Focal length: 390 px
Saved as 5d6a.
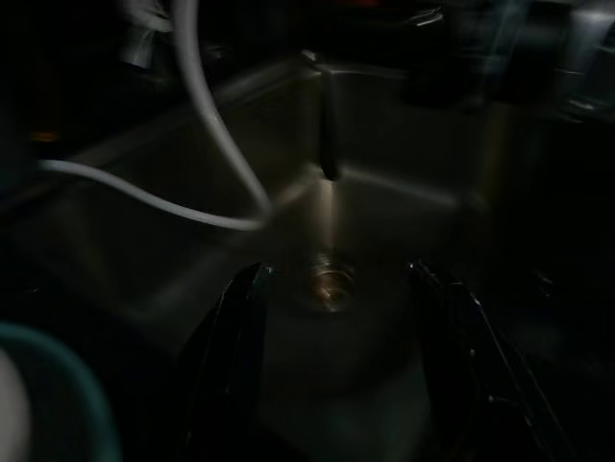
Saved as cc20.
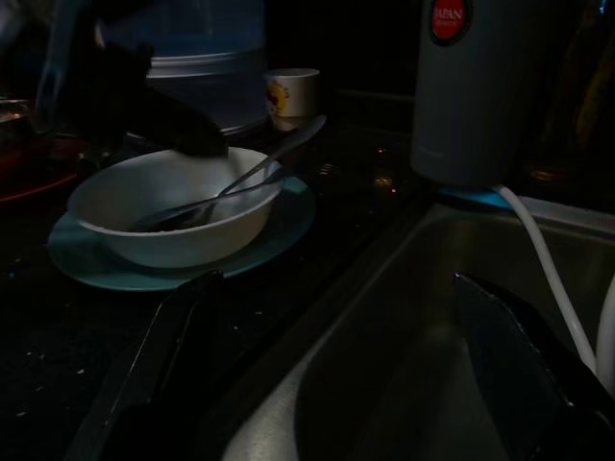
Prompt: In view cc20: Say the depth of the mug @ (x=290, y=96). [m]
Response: Roughly 0.562 meters

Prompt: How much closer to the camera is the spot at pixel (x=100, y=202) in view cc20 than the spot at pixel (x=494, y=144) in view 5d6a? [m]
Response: 0.222 meters

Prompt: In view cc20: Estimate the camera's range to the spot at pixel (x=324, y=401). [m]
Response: Roughly 0.258 meters

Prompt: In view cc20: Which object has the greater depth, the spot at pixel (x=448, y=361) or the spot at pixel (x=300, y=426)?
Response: The spot at pixel (x=448, y=361)

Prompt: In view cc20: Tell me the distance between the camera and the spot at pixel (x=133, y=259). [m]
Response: Roughly 0.271 meters

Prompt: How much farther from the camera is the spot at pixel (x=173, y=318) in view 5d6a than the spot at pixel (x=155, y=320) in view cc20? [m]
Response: 0.384 meters

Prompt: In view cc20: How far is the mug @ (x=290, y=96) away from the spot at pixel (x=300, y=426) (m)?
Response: Roughly 0.456 meters

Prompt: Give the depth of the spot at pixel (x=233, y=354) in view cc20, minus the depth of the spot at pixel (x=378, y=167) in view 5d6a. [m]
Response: -0.434 meters

